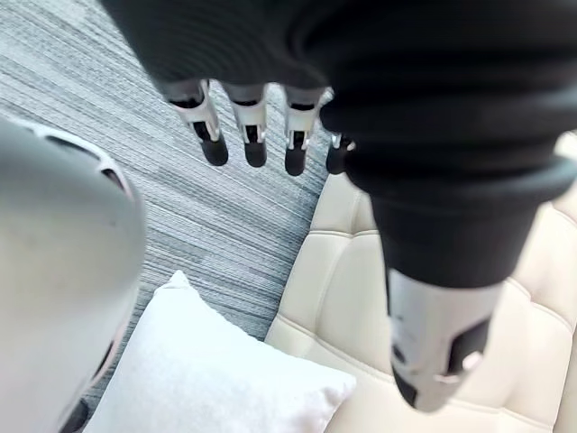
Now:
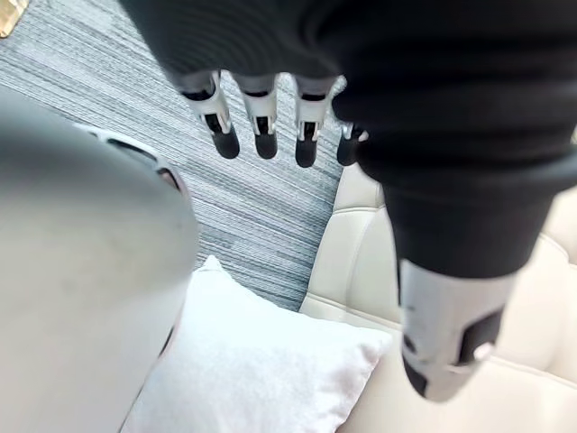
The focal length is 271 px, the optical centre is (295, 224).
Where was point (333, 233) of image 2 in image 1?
[307, 254]
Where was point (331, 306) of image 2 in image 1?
[300, 332]
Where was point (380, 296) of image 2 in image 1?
[348, 330]
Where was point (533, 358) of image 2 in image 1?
[492, 401]
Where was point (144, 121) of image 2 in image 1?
[114, 124]
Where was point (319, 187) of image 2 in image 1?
[298, 203]
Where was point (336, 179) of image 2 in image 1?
[316, 195]
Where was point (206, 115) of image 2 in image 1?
moved
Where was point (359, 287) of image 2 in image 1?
[329, 316]
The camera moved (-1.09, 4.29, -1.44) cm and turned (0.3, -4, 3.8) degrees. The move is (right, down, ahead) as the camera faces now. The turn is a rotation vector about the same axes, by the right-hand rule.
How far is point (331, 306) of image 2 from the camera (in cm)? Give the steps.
Same point in image 1: (300, 332)
Lens distortion: small
Without the rotation = (300, 332) rotated by (-0.3, 4, -3.8) degrees = (326, 333)
Disparity in y = 333 − 306 = 27 px
Pixels from centre = 333 − 224 = 109 px
Depth = (focal length × move down − pixels from centre × move ahead) / disparity = (271 × 4.29 − 109 × (-1.44)) / 27 = (1162.59 − (-156.96)) / 27 = 1319.55 / 27 = 48.9 cm
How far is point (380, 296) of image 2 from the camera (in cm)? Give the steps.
Same point in image 1: (348, 330)
Lens distortion: small
Without the rotation = (348, 330) rotated by (-0.3, 4, -3.8) degrees = (375, 329)
Disparity in y = 329 − 296 = 33 px
Pixels from centre = 329 − 224 = 105 px
Depth = (focal length × move down − pixels from centre × move ahead) / disparity = (271 × 4.29 − 105 × (-1.44)) / 33 = (1162.59 − (-151.2)) / 33 = 1313.79 / 33 = 39.8 cm
